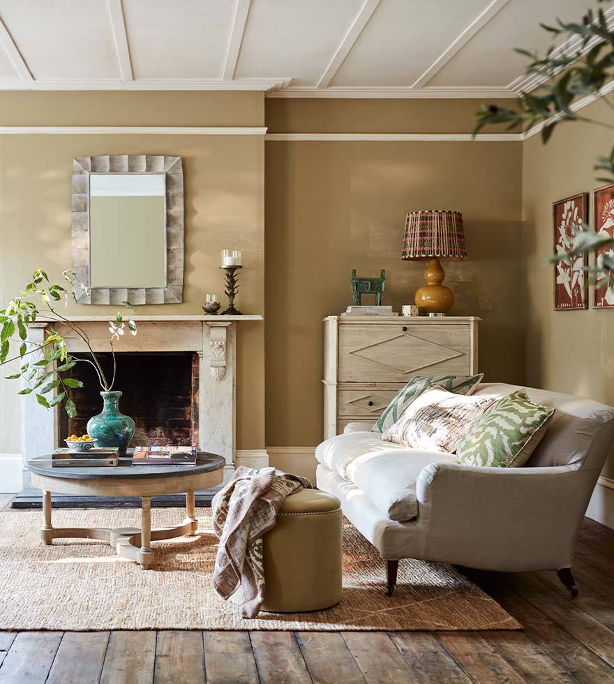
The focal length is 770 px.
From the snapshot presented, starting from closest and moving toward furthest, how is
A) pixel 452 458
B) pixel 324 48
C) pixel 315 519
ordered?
pixel 315 519, pixel 452 458, pixel 324 48

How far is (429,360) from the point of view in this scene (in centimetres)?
518

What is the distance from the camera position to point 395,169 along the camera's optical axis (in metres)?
5.64

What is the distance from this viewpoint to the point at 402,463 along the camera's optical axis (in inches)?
135

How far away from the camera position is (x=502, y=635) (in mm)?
2721

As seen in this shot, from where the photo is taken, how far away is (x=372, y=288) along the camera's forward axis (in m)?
5.35

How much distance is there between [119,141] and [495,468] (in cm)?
361

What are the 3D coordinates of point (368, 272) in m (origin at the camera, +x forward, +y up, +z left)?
(5.63, 0.51, -0.45)

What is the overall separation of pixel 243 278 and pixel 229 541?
2.77 meters

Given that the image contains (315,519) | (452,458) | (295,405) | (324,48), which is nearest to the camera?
(315,519)

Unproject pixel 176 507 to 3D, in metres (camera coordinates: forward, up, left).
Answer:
(4.85, -1.04, 0.83)

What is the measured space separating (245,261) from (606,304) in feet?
7.81

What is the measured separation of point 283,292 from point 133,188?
128cm

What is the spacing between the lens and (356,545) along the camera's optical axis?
390 cm

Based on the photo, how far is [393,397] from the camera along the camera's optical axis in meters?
5.11

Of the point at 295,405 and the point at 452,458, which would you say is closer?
the point at 452,458

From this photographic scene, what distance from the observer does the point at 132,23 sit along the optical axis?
14.0 feet

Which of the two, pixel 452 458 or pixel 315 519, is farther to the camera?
pixel 452 458

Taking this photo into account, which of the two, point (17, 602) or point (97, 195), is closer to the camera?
point (17, 602)

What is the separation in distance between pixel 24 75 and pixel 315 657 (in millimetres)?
4234

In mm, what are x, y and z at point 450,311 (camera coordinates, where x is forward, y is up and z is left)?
(5684, 225, -1061)

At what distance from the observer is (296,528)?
2.90 metres

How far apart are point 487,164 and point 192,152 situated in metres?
2.16
